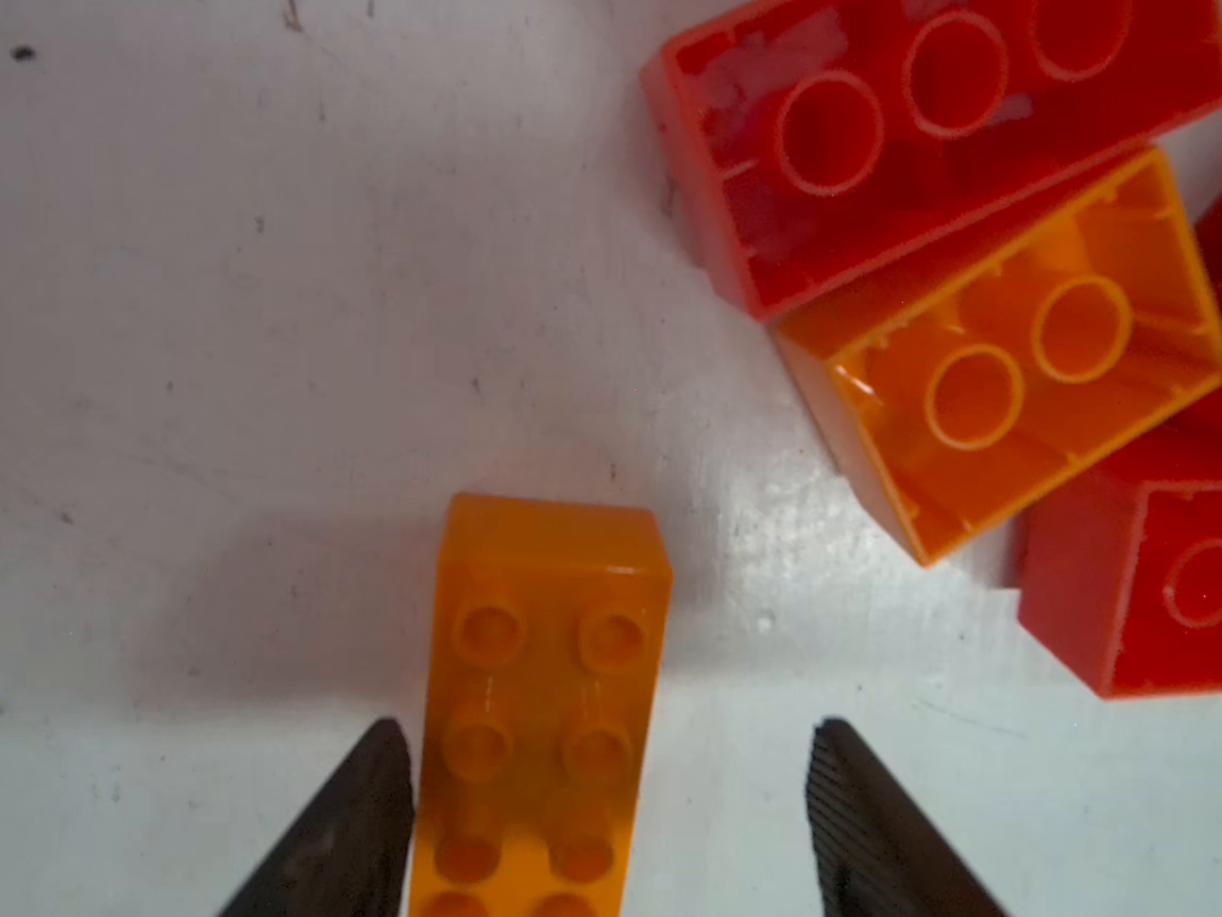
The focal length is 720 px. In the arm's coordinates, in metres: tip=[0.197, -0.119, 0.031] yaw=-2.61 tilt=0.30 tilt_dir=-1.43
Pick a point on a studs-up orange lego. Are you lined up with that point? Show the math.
Studs-up orange lego: at (557, 577)
Where the gripper would land: (601, 753)
Offset right in the image ≈ -0.006 m
Offset up in the image ≈ 0.024 m
Image right, in the arm's axes = (cos(yaw), sin(yaw)) = (cos(-2.61), sin(-2.61)) = (-0.862, -0.507)
Image up, in the arm's axes = (-sin(yaw), cos(yaw)) = (0.507, -0.862)
Move = offset right × image right + offset up × image up = -0.006 × (-0.862, -0.507) + 0.024 × (0.507, -0.862) = (0.017, -0.018) m
Goal = tip + move = (0.197, -0.119) + (0.017, -0.018) = (0.214, -0.137) m
Distance to move = √(0.017² + (-0.018)²) = 0.025 m
Lined up (within 0.02 m)? 0.025 ≥ 0.02, so no
